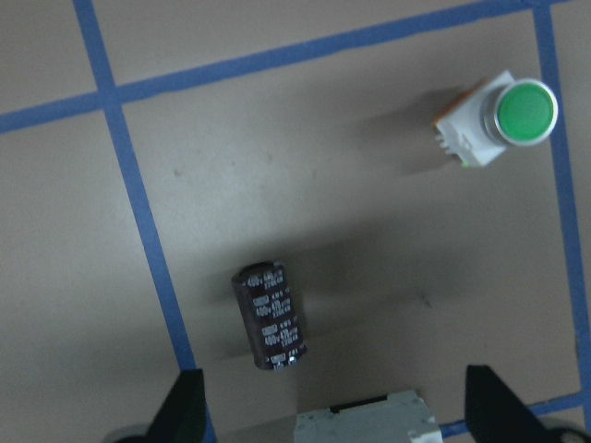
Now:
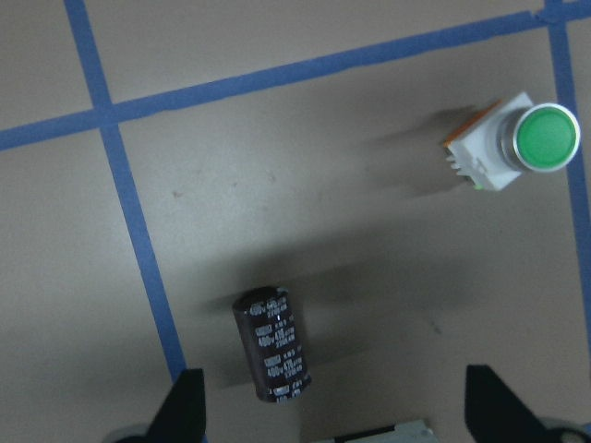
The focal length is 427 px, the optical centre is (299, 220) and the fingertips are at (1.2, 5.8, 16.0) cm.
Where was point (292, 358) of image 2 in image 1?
[288, 327]
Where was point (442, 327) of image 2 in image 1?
[433, 301]
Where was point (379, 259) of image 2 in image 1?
[372, 237]
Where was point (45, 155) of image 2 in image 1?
[52, 136]
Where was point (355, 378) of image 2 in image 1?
[350, 349]
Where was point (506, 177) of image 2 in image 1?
[490, 153]
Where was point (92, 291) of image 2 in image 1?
[98, 267]
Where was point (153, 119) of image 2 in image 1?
[155, 100]
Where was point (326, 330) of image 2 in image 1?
[321, 303]
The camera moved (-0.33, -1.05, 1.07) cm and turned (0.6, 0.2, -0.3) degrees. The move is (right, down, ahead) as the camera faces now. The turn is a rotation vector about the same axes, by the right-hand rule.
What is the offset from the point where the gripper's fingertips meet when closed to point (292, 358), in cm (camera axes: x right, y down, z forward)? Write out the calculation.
Same point in image 1: (288, 327)
Lens distortion: small
With the camera's turn undone = (288, 327) rotated by (-0.6, -0.2, 0.3) degrees = (286, 332)
Shift in y = 332 - 358 = -26 px
Pixels from centre = 332 - 220 = 112 px
Depth = (focal length · move down - pixels from centre · move ahead) / shift = (427 · (-1.05) - 112 · 1.07) / (-26) = (-448.35 - 119.84) / (-26) = -568.19 / (-26) = 21.9 cm
Right of the camera = (x - centre x) · depth / focal length = (292 - 299) · 21.9 / 427 = -0.4 cm
Down from the camera = (y - centre y) · depth / focal length = (358 - 220) · 21.9 / 427 = 7.1 cm
Offset = (right, down, depth) - fingertips = (-0.4, 7.1, 21.9) - (1.2, 5.8, 16.0) = (-1.6, 1.3, 5.9) cm
Between the fingers? no
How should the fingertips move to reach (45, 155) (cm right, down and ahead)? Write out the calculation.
Same point in image 1: (52, 136)
Lens distortion: small
With the camera's turn undone = (52, 136) rotated by (-0.6, -0.2, 0.3) degrees = (51, 139)
Shift in y = 139 - 155 = -16 px
Pixels from centre = 139 - 220 = -81 px
Depth = (focal length · move down - pixels from centre · move ahead) / shift = (427 · (-1.05) - (-81) · 1.07) / (-16) = (-448.35 - (-86.67)) / (-16) = -361.68 / (-16) = 22.6 cm
Right of the camera = (x - centre x) · depth / focal length = (45 - 299) · 22.6 / 427 = -13.4 cm
Down from the camera = (y - centre y) · depth / focal length = (155 - 220) · 22.6 / 427 = -3.4 cm
Offset = (right, down, depth) - fingertips = (-13.4, -3.4, 22.6) - (1.2, 5.8, 16.0) = (-14.6, -9.2, 6.6) cm
Between the fingers? no
